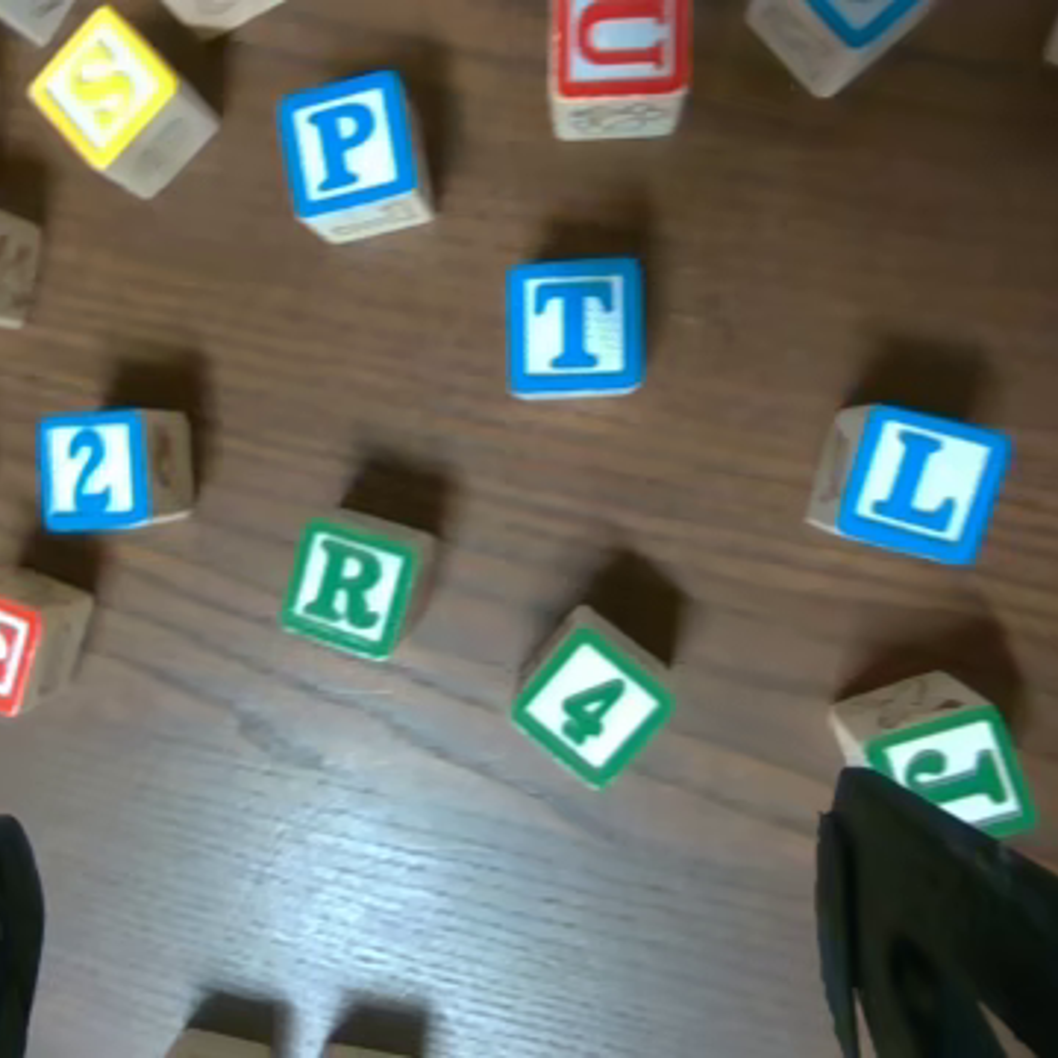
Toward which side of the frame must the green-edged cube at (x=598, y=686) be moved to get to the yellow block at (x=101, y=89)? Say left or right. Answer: Left
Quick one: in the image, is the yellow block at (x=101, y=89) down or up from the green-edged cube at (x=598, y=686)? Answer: Up
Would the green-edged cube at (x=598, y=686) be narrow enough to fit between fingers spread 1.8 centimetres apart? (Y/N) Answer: N
